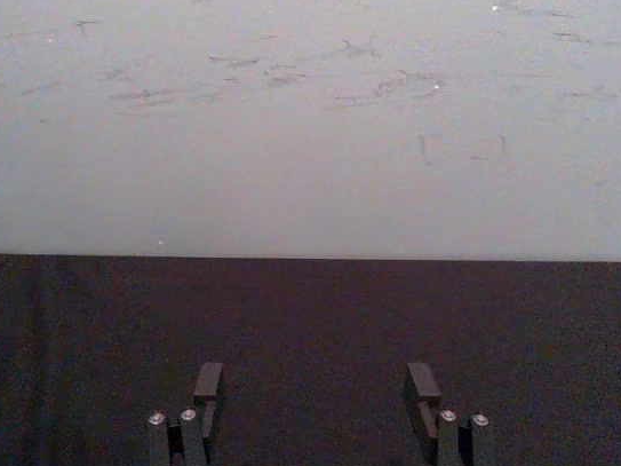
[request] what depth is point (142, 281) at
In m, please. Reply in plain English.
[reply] The z-distance from the camera to point (142, 281) is 0.413 meters.
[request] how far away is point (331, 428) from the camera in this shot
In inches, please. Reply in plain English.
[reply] Seen from the camera, point (331, 428) lies at a depth of 11.4 inches.
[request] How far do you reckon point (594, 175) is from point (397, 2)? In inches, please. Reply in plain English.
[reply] Point (594, 175) and point (397, 2) sit about 8.2 inches from each other.
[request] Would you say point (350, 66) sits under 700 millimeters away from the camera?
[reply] Yes.
